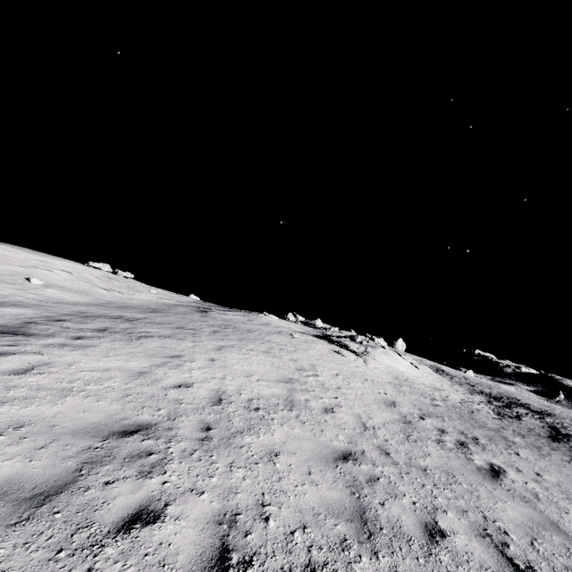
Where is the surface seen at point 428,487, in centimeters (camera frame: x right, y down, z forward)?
(276, 391, 555)

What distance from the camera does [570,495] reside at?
6.79 meters

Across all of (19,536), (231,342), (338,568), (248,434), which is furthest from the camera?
(231,342)

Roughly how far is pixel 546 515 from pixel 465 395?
46.3ft

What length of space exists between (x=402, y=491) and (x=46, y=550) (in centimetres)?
521

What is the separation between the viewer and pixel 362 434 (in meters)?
7.36

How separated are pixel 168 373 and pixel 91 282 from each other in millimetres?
13663

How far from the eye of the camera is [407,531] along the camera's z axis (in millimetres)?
4184

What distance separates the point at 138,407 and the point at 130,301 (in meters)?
13.4

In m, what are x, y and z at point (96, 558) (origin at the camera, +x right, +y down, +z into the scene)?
(-1.83, 2.63, 2.76)

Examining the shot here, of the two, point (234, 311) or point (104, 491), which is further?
point (234, 311)

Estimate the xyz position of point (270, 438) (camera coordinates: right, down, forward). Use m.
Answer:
(-0.32, 3.14, 5.90)

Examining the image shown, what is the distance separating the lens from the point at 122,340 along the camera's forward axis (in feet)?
31.7

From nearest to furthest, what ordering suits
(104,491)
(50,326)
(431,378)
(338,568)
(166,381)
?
(338,568), (104,491), (166,381), (50,326), (431,378)

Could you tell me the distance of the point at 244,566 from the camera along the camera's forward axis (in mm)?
3023

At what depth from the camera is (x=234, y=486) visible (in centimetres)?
420

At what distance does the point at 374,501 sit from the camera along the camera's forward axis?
470 centimetres

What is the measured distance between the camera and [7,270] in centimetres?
1412

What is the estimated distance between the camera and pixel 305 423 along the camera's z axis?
7.14 meters

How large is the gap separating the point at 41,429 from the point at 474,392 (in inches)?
1003

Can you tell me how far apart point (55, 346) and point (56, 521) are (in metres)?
6.11

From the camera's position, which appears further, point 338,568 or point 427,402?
point 427,402
